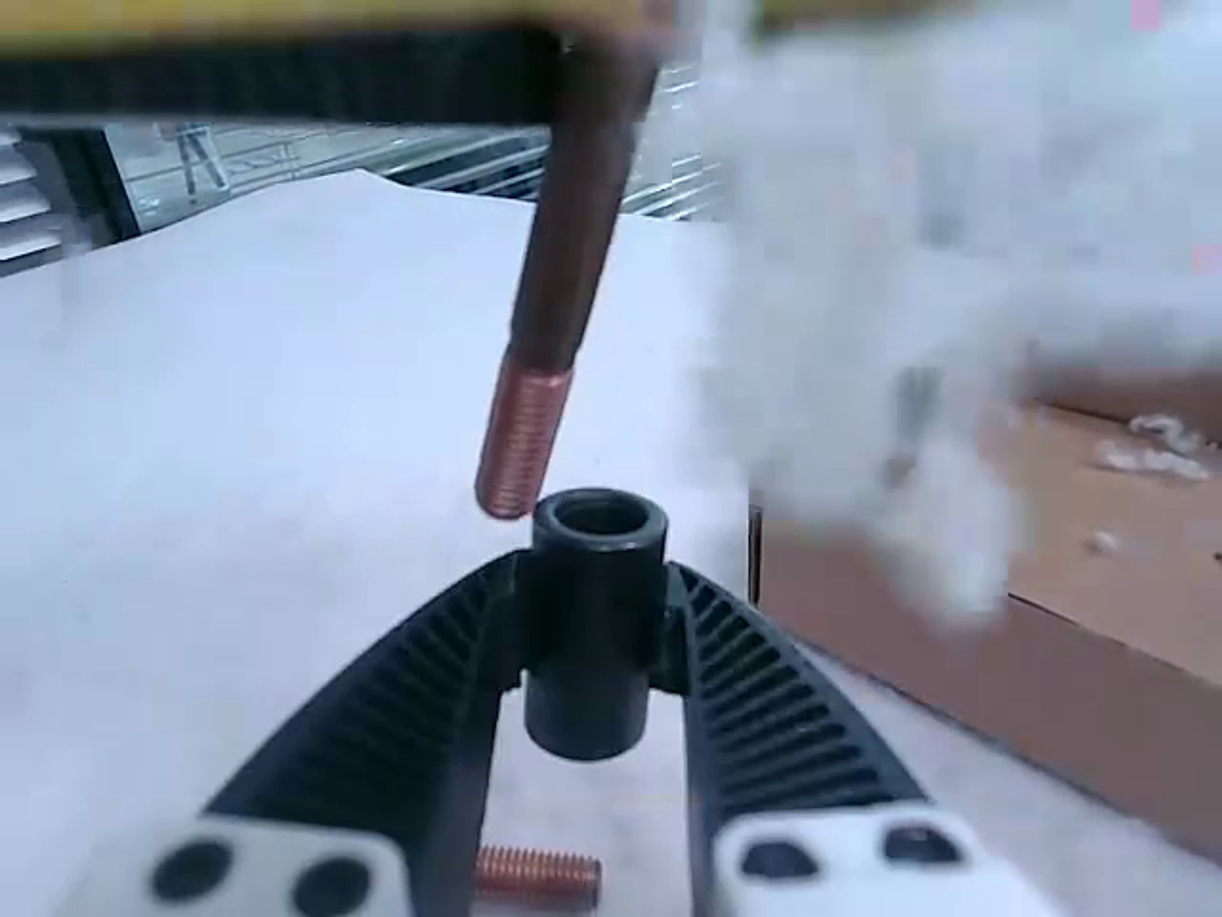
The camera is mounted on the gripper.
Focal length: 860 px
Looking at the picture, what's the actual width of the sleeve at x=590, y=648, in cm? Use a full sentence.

The span of the sleeve at x=590, y=648 from edge to edge is 2.0 centimetres.

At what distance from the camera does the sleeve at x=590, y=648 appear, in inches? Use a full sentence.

The sleeve at x=590, y=648 has a depth from the camera of 4.8 inches.

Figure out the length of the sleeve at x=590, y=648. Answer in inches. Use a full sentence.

The span of the sleeve at x=590, y=648 along its longest direction is 1.6 inches.

